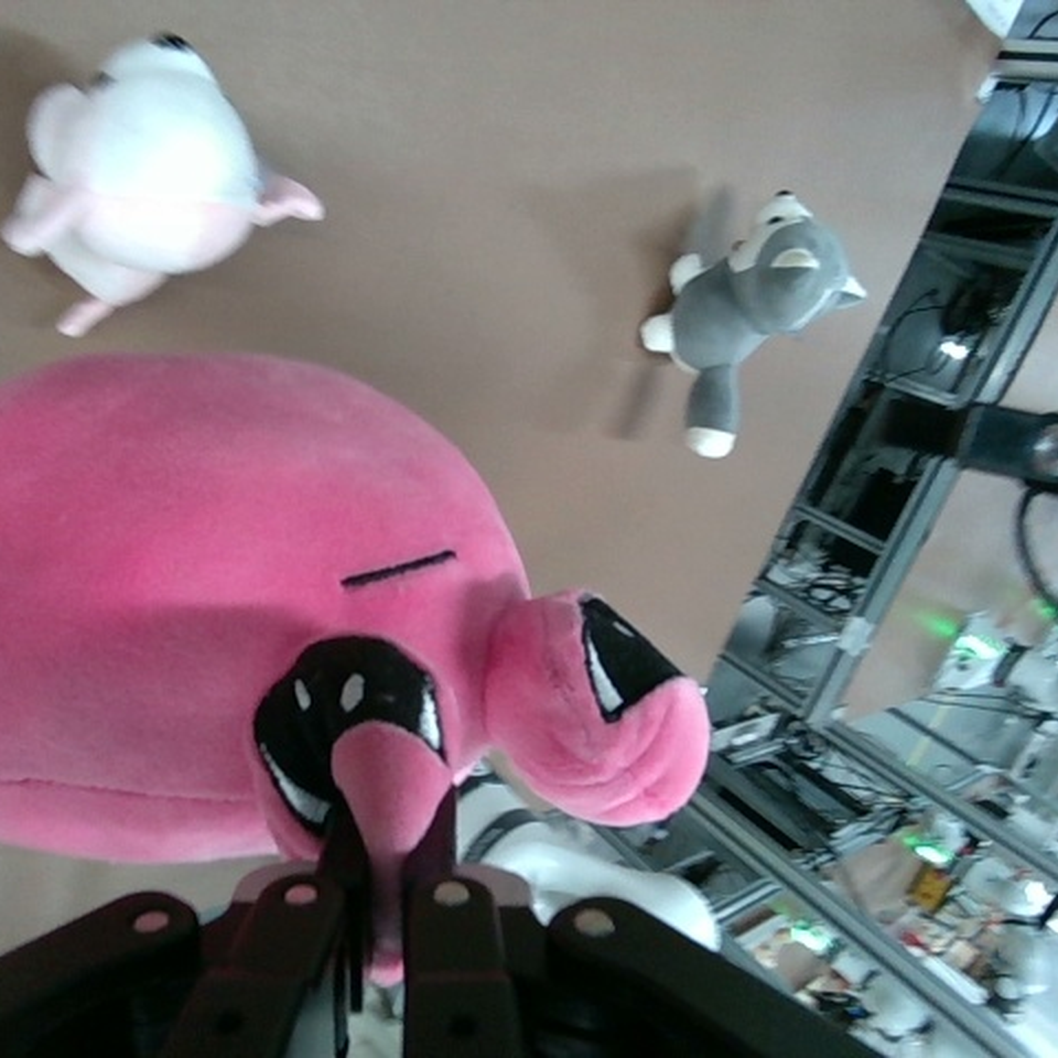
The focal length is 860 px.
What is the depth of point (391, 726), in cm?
15.3
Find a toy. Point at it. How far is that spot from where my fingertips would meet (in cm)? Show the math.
Where the fingertips would meet: at (396, 861), depth ≈ 16.4 cm
Toy: at (135, 598), depth ≈ 18.2 cm
Ahead = object depth − fingertip depth = 18.2 − 16.4 = 1.8 cm
Right of the fingertips ≈ -5.7 cm
Down from the fingertips ≈ -4.9 cm
Total distance = √(ahead² + right² + down²) = √(1.8² + (-5.7)² + (-4.9)²) = 7.7 cm
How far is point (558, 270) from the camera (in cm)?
81.6
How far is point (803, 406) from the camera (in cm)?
121.8
